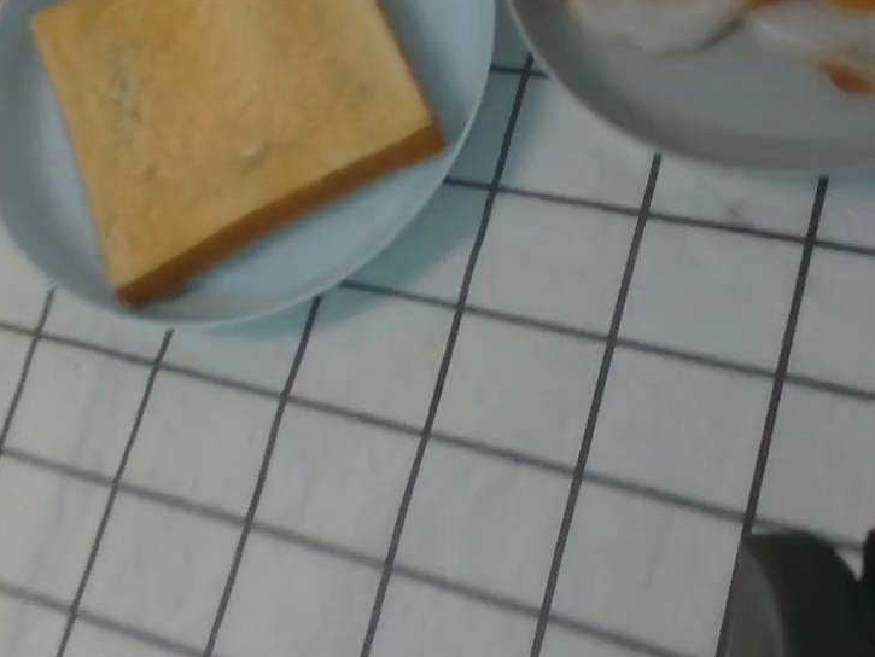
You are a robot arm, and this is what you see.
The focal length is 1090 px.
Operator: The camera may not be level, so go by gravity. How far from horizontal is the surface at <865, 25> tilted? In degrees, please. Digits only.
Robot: 4
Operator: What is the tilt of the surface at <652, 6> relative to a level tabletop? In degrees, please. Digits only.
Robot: 12
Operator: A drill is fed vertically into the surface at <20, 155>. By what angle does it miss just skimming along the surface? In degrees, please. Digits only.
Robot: 32
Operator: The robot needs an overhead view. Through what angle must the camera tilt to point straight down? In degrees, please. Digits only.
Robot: 23
